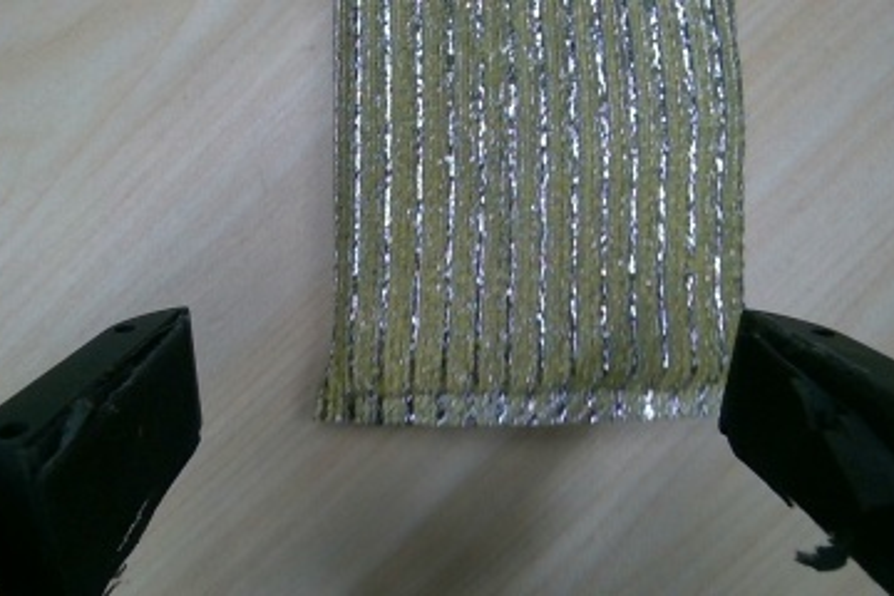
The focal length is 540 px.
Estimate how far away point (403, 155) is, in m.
0.124
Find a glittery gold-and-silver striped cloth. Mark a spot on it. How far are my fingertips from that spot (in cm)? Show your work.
Where the fingertips would meet: pixel (455, 334), depth ≈ 11.4 cm
Glittery gold-and-silver striped cloth: pixel (540, 115), depth ≈ 12.5 cm
Forward = object depth − fingertip depth = 12.5 − 11.4 = 1.1 cm
Right of the fingertips ≈ 2.1 cm
Down from the fingertips ≈ -5.0 cm
Distance = √(forward² + right² + down²) = √(1.1² + 2.1² + (-5.0)²) = 5.5 cm
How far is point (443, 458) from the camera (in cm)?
12.5
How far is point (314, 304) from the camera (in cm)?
12.7
